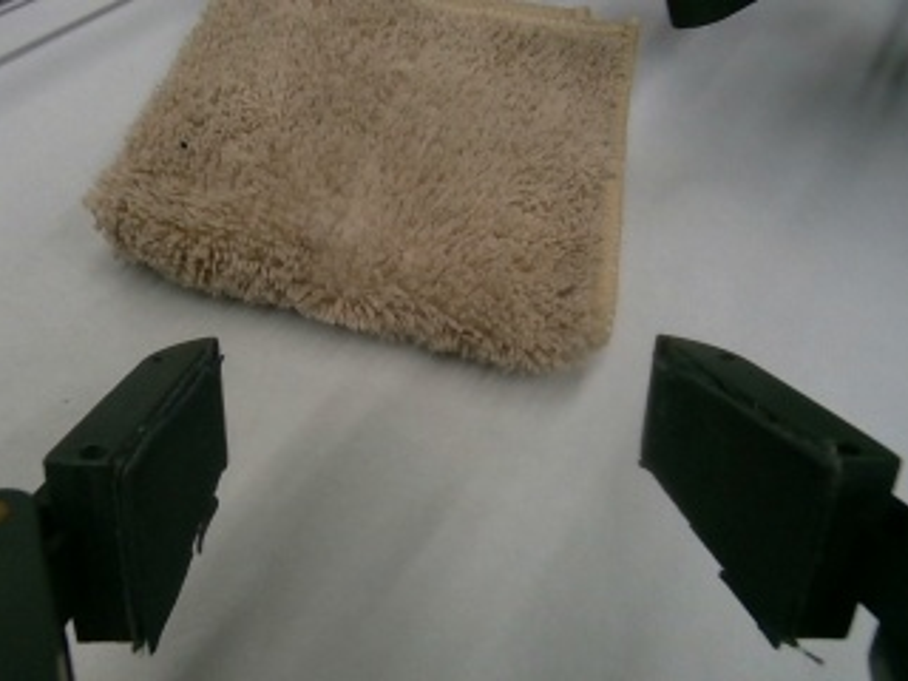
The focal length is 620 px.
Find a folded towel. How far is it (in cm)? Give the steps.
Location: (381, 171)
Opposite edges: (125, 139), (621, 198)
Span in the image = sqrt((621 - 125)^2 + (198 - 139)^2) = 499 px
Actual span: about 12.9 cm
Depth = focal length * actual span / span in the image = 620 * 12.9 / 499 = 16.0 cm
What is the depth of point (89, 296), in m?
0.151
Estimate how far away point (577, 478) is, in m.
0.143
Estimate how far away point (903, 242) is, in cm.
19.4
